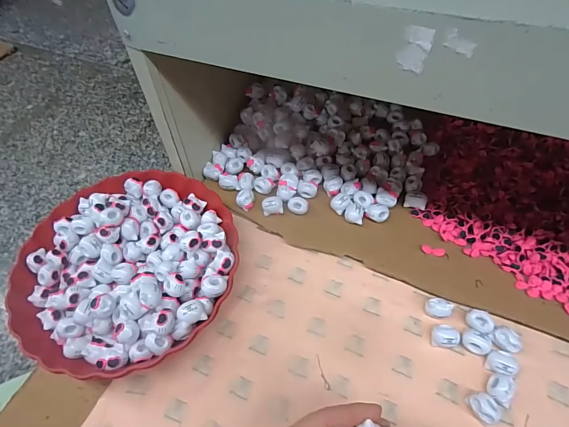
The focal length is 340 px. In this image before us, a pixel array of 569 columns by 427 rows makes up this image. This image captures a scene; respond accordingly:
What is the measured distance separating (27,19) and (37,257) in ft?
2.425

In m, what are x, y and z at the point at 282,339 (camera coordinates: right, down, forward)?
(-0.003, 0.132, 0.360)

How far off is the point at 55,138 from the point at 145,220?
28.4 cm

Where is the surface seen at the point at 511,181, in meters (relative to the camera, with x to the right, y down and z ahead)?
(0.277, -0.039, 0.439)

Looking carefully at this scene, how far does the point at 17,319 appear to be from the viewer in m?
0.329

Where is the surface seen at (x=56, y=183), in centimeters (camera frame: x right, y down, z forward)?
(-34.2, -4.5, 49.5)

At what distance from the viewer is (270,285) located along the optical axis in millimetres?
395

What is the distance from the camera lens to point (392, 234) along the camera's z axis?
41.9 centimetres

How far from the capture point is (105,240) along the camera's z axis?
36.8cm

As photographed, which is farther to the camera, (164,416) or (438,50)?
(164,416)

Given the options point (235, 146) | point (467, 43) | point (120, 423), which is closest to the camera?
point (467, 43)

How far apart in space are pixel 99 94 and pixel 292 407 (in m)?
0.604

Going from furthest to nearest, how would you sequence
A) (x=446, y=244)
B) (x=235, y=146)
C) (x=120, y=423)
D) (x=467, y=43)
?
1. (x=235, y=146)
2. (x=446, y=244)
3. (x=120, y=423)
4. (x=467, y=43)

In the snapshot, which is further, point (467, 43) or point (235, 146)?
point (235, 146)

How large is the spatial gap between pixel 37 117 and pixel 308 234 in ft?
1.725

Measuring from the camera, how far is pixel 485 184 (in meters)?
0.438

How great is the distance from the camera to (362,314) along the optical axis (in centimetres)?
37.7

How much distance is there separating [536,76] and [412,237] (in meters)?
0.210

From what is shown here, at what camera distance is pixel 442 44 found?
0.202 metres

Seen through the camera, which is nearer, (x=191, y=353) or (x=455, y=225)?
(x=191, y=353)

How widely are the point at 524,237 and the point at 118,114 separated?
24.21 inches

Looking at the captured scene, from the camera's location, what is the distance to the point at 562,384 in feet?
1.098

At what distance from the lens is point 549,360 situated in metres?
0.347
